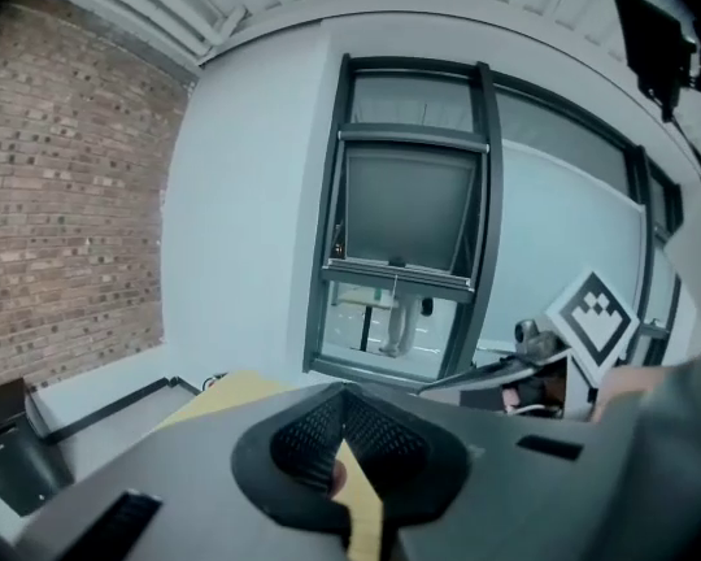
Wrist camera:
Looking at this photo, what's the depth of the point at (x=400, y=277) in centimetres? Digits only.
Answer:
106.5
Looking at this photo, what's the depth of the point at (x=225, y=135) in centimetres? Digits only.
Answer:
90.4
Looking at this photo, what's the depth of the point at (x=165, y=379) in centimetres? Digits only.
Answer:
110.3
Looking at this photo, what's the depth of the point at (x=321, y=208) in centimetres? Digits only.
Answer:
108.8
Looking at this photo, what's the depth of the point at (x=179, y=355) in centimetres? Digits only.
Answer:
114.9
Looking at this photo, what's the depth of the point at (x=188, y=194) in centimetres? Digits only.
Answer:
99.4
